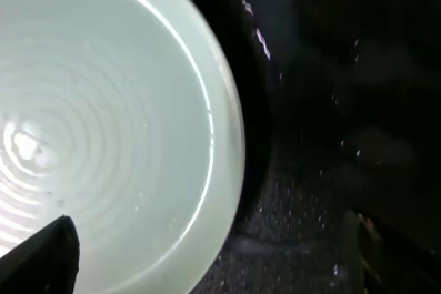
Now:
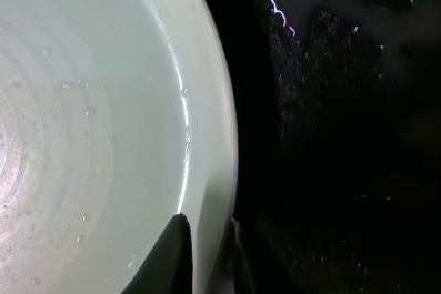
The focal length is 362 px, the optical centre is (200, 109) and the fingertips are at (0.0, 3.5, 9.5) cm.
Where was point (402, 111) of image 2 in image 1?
[350, 126]
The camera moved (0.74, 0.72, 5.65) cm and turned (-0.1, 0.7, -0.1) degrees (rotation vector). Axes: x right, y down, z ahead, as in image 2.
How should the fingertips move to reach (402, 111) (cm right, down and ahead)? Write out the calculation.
Same point in image 1: (350, 126)
Lens distortion: small
With the camera's turn undone = (350, 126) rotated by (0.1, -0.7, 0.1) degrees = (345, 126)
Parallax in x = 345 - 402 = -57 px
Pixels from centre = 345 - 200 = 145 px
Depth = (focal length * move right - pixels from centre * move ahead) / parallax = (362 * 0.74 - 145 * 5.65) / (-57) = (267.88 - 819.25) / (-57) = -551.37 / (-57) = 9.7 cm
Right of the camera = (x - centre x) * depth / focal length = (402 - 200) * 9.7 / 362 = 5.4 cm
Down from the camera = (y - centre y) * depth / focal length = (111 - 109) * 9.7 / 362 = 0.1 cm
Offset = (right, down, depth) - fingertips = (5.4, 0.1, 9.7) - (0.0, 3.5, 9.5) = (5.4, -3.4, 0.2) cm
If I closed now, would that point be between the fingertips? no
